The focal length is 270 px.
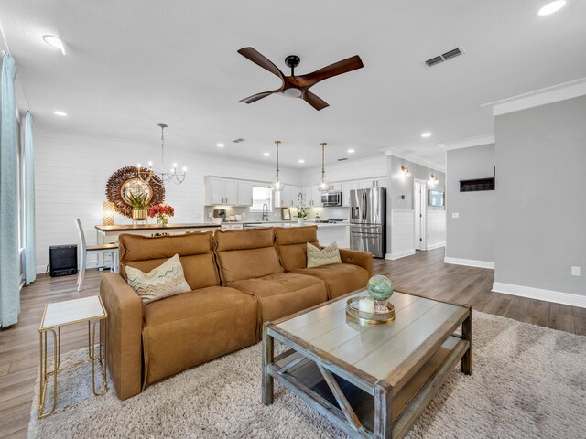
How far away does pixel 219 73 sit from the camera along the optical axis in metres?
3.02

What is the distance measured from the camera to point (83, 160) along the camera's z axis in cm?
537

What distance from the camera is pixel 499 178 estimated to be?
156 inches

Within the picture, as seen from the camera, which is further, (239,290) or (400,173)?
(400,173)

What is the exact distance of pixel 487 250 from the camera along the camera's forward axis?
5602 millimetres

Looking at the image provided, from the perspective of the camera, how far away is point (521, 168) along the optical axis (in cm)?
378

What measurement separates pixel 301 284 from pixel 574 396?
80.0 inches

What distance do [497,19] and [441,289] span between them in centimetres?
334

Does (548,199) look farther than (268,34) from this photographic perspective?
Yes

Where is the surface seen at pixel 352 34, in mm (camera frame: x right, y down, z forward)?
(529, -1635, 2359)

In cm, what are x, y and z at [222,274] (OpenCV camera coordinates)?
(-73, 57, 276)

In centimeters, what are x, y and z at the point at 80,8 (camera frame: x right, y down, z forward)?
(-166, -164, 208)

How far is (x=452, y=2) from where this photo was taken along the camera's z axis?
2.00 meters

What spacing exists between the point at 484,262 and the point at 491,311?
299 centimetres

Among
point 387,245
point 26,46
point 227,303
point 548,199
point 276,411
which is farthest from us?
point 387,245

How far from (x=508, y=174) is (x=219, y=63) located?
13.6 feet

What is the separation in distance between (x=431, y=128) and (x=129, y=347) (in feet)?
18.1

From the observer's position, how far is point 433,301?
86.0 inches

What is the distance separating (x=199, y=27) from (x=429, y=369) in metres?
3.12

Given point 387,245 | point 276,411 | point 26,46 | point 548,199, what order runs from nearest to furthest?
point 276,411, point 26,46, point 548,199, point 387,245

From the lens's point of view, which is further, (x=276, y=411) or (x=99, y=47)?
(x=99, y=47)

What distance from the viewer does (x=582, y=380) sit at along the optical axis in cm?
187

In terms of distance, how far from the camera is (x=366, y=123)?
4.71 metres
